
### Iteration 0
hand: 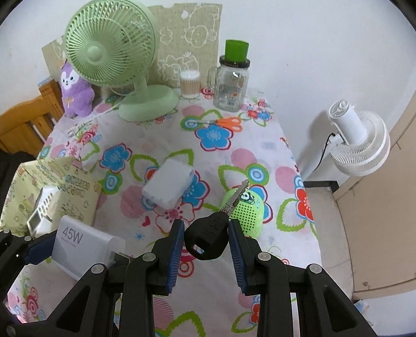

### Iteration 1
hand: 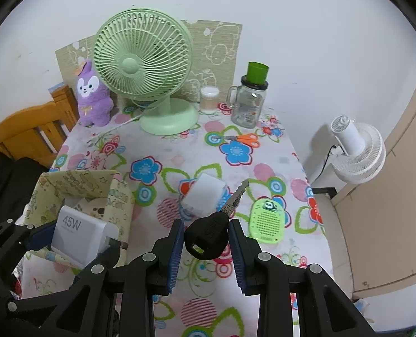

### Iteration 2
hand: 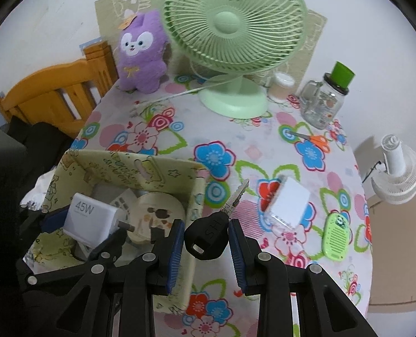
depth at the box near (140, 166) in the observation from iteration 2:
18.9cm
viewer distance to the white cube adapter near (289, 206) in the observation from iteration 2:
23.6cm
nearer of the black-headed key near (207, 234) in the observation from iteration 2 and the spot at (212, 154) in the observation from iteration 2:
The black-headed key near (207, 234) in the observation from iteration 2
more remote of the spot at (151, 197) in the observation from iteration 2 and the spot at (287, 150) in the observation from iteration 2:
The spot at (287, 150) in the observation from iteration 2
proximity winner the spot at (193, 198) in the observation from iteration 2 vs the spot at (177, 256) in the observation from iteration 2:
The spot at (177, 256) in the observation from iteration 2
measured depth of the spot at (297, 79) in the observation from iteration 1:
49.3cm
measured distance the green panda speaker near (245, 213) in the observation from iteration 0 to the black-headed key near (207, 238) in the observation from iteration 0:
16.7cm
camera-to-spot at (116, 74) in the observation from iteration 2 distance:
42.7cm
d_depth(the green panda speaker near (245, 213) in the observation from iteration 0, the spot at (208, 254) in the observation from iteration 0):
15.7cm
